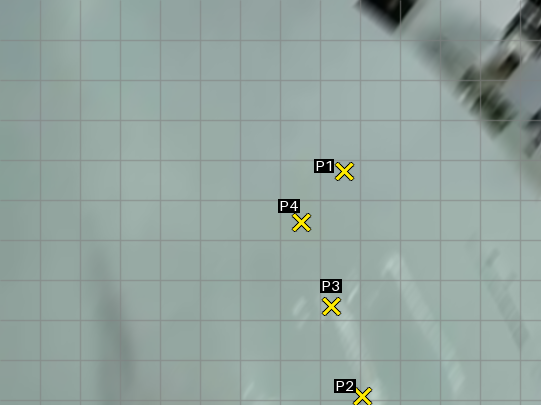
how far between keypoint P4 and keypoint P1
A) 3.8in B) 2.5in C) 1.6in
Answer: A)
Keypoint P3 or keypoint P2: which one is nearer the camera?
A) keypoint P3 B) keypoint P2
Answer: B)
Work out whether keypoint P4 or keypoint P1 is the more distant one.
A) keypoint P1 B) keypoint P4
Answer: A)
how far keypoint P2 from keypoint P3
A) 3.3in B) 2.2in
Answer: B)
